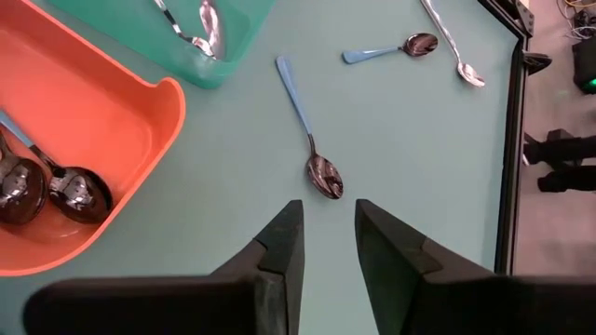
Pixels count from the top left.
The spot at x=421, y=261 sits 6.4cm from the camera.
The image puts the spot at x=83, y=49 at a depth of 21.5cm.
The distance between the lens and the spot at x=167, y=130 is 22.9cm.
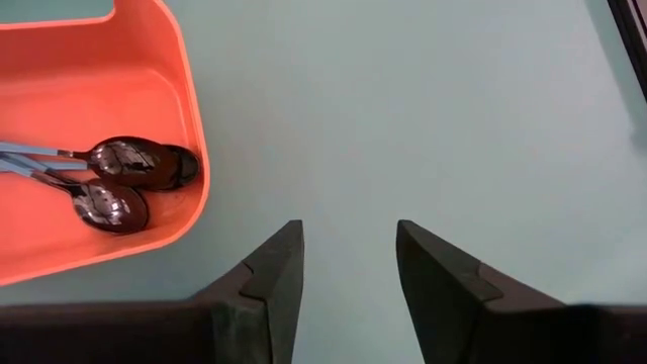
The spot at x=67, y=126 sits 22.4cm from the camera.
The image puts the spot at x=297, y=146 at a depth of 26.1cm.
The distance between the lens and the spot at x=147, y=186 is 21.5cm.
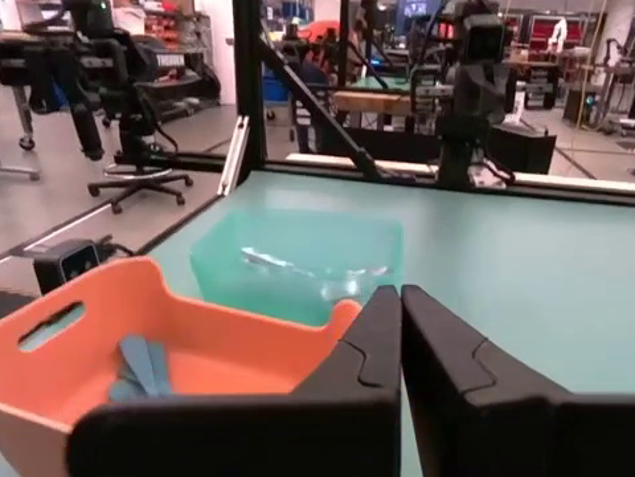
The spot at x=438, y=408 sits 6.9cm from the camera.
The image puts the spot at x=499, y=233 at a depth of 56.7cm.
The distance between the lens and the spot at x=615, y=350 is 34.9cm.
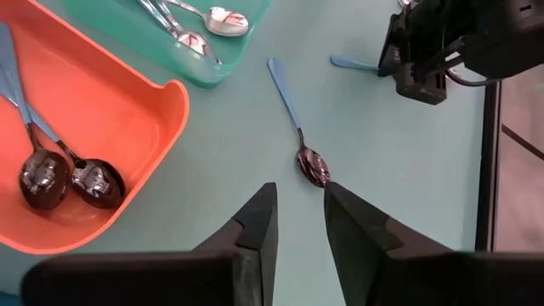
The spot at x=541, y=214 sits 194.7cm from the camera.
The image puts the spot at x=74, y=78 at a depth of 24.8cm.
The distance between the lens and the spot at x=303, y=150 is 32.4cm.
